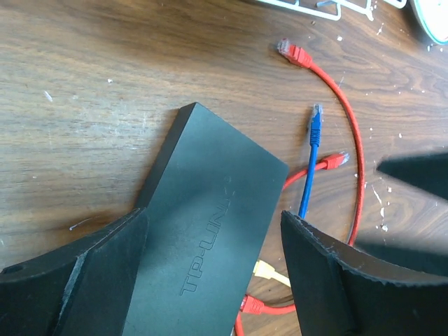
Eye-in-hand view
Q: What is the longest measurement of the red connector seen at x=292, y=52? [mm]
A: 38 mm
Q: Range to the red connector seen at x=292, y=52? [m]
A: 0.25 m
